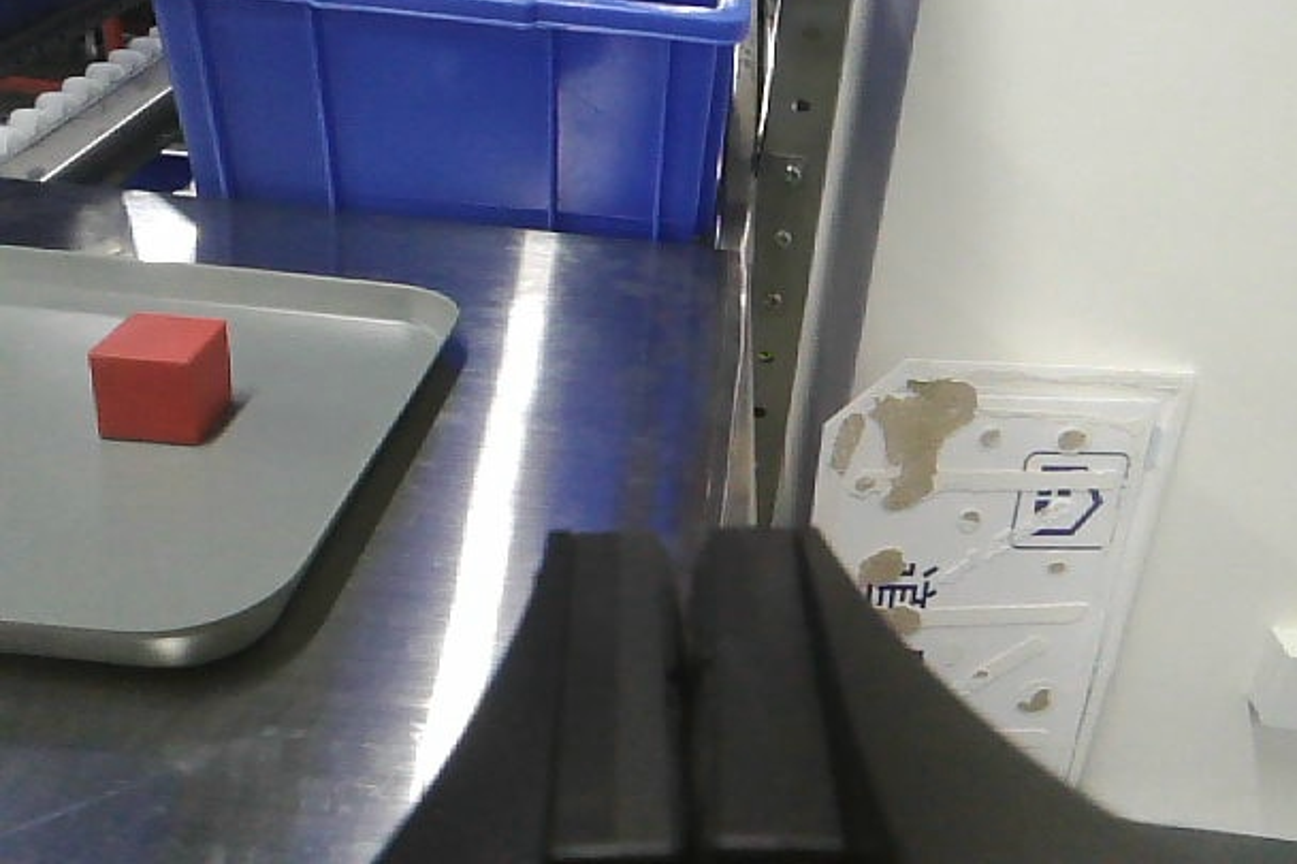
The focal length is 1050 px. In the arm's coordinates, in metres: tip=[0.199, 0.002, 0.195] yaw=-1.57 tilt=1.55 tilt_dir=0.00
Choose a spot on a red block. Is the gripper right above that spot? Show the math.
Red block: at (161, 380)
Where the gripper would land: (687, 577)
Gap right in the image ≈ -0.175 m
Gap up in the image ≈ 0.228 m
Image right, in the arm's axes = (cos(yaw), sin(yaw)) = (cos(-1.57), sin(-1.57)) = (0.001, -1.000)
Image up, in the arm's axes = (-sin(yaw), cos(yaw)) = (1.000, 0.001)
Move = gap right * image right + gap up * image up = -0.175 * (0.001, -1.000) + 0.228 * (1.000, 0.001) = (0.228, 0.175) m
New position = tip + move = (0.199, 0.002) + (0.228, 0.175) = (0.427, 0.177) m
Distance to move = sqrt(0.228^2 + 0.175^2) = 0.287 m
Lined up (within 0.02 m)? 0.287 >= 0.02, so no
